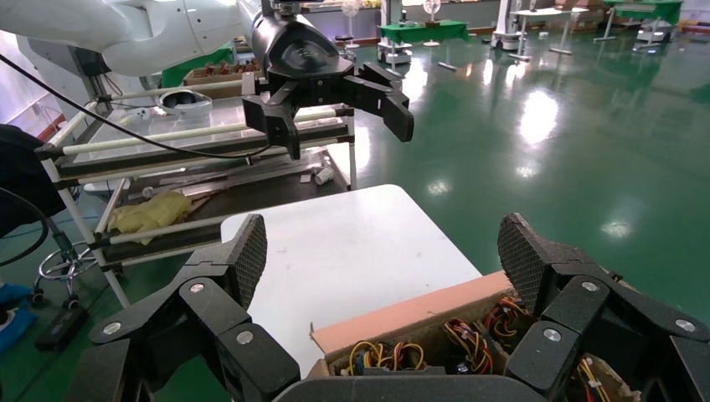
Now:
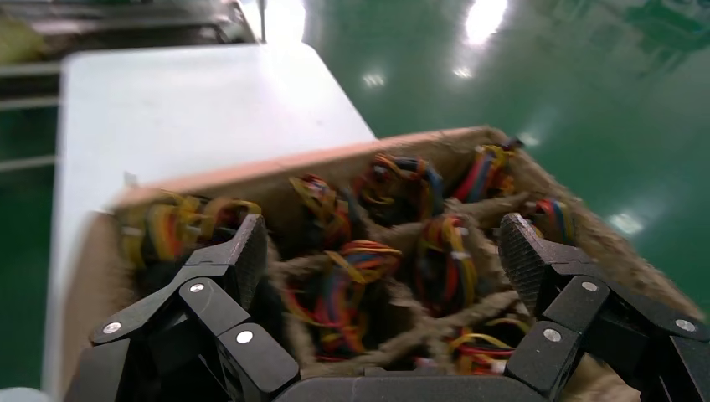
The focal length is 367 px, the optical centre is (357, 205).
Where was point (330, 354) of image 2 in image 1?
out of view
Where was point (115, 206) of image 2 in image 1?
[334, 356]
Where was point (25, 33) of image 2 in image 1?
[177, 200]
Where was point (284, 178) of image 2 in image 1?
[435, 323]
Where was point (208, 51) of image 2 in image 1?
[318, 202]
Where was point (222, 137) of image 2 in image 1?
[341, 274]
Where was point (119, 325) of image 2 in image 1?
on the gripper
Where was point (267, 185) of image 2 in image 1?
[425, 330]
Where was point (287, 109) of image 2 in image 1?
[389, 243]
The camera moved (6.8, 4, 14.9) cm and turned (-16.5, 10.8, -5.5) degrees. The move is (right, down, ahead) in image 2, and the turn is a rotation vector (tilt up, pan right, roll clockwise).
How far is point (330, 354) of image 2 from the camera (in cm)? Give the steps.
In image 1: out of view, so can't triangulate
Depth ≈ 24.6 cm
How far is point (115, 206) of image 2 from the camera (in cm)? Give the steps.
In image 1: (334, 356)
Lens distortion: small
Corrected for the turn = (334, 356) rotated by (16.5, -10.8, 5.5) degrees = (258, 239)
Shift in x = 258 − 115 = 143 px
Pixels from centre = 258 − 357 = -99 px
Depth = (focal length × move right − pixels from centre × move ahead) / shift = (367 × 6.8 − (-99) × 14.9) / 143 = (2495.6 − (-1475.1)) / 143 = 3970.7 / 143 = 27.8 cm
